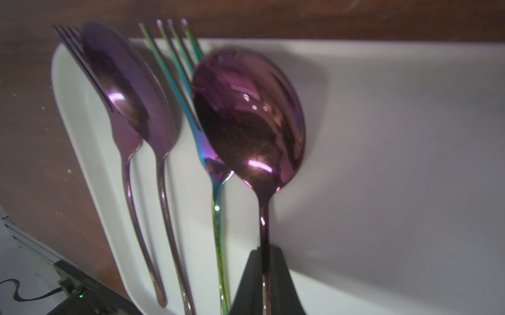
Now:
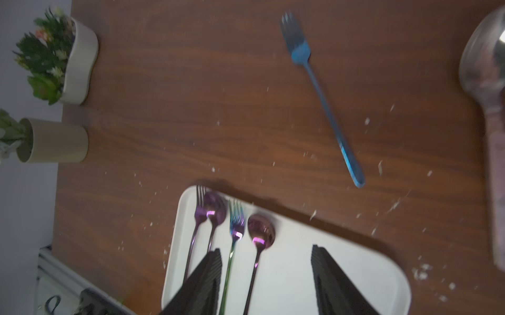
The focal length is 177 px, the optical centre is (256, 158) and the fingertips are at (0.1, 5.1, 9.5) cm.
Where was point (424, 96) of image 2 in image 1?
out of view
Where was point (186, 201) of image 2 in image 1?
[84, 105]
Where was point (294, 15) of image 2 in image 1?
out of view
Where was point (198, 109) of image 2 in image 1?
out of view
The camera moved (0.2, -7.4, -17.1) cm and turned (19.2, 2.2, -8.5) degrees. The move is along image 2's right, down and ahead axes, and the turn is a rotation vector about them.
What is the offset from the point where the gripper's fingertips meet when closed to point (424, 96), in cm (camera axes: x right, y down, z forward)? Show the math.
Match in image 1: out of view, so can't triangulate
Estimated depth ≈ 17.7 cm
Right of the camera ≈ 16.7 cm
Down from the camera ≈ -5.8 cm
From the fingertips = (right, down, depth) - fingertips = (16.7, -5.8, 17.7) - (0.1, 5.1, 9.5) = (16.6, -10.9, 8.2) cm
Would the fingertips close on that exact spot? no
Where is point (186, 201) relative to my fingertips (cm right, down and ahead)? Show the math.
Match in image 1: (84, 105)
Lens distortion: small
With the camera's turn undone = (84, 105) rotated by (-19.2, -2.2, 8.5) degrees = (87, 140)
Shift in x = 87 - 186 = -99 px
Pixels from centre = 87 - 256 = -169 px
Depth = (focal length × move right - pixels from centre × move ahead) / shift = (177 × 0.2 - (-169) × (-17.1)) / (-99) = (35.4 - 2889.9) / (-99) = -2854.5 / (-99) = 28.8 cm
Right of the camera ≈ -11.4 cm
Down from the camera ≈ 6.6 cm
From the fingertips = (right, down, depth) - fingertips = (-11.4, 6.6, 28.8) - (0.1, 5.1, 9.5) = (-11.5, 1.5, 19.3) cm
Would the fingertips close on that exact spot? no
